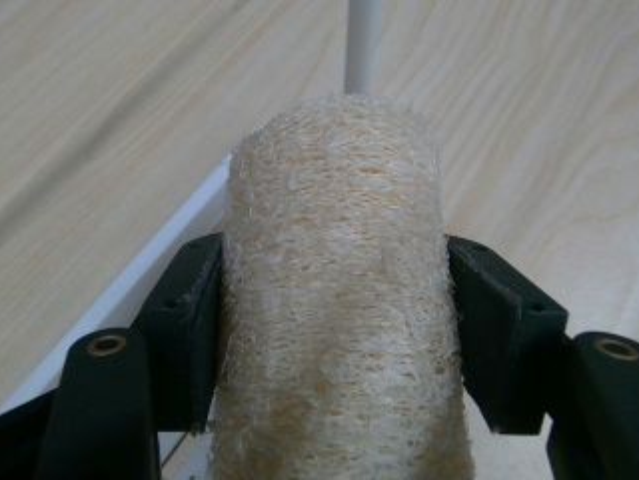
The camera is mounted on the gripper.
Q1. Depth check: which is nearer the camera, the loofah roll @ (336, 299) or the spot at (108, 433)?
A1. The spot at (108, 433).

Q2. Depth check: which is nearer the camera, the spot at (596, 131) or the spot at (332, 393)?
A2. The spot at (332, 393).

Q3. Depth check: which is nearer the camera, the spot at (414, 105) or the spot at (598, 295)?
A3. The spot at (598, 295).

